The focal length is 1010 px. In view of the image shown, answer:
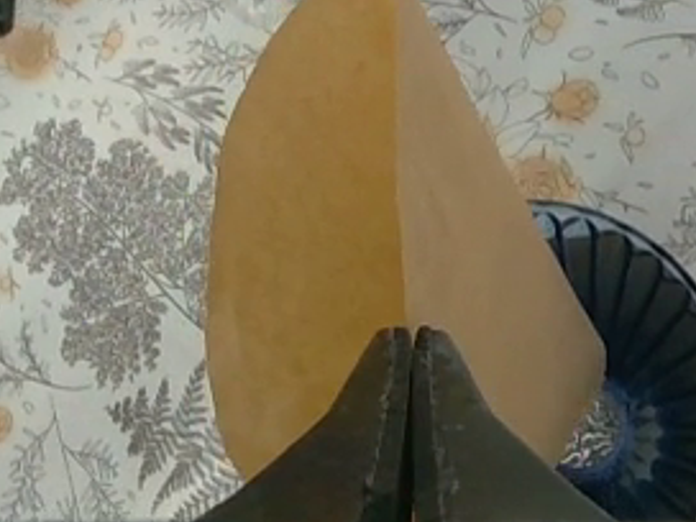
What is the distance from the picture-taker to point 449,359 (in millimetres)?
128

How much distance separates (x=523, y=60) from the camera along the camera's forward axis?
41.1 centimetres

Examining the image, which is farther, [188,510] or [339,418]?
[188,510]

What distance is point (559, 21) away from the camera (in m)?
0.408

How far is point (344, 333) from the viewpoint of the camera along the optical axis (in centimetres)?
16.2

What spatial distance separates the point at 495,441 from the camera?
98 millimetres

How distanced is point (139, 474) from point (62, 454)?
4.3 centimetres

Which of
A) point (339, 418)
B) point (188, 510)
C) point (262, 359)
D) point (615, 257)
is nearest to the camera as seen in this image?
point (339, 418)

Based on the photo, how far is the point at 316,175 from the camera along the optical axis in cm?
17.1

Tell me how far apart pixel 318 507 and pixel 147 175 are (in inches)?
16.11

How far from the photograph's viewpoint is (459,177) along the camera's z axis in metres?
0.182

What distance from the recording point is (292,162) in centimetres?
17.4

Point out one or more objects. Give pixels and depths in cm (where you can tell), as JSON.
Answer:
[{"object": "blue ribbed glass dripper", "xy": [664, 374]}, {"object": "brown paper coffee filter", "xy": [362, 180], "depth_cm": 16.6}]

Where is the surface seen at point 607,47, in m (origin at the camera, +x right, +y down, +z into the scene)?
(0.105, -0.087, 0.397)

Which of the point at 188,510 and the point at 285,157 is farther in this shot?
the point at 188,510

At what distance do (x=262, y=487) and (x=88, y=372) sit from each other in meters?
0.396

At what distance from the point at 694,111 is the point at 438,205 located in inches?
9.50

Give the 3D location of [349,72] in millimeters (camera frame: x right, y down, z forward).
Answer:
(0, -33, 174)
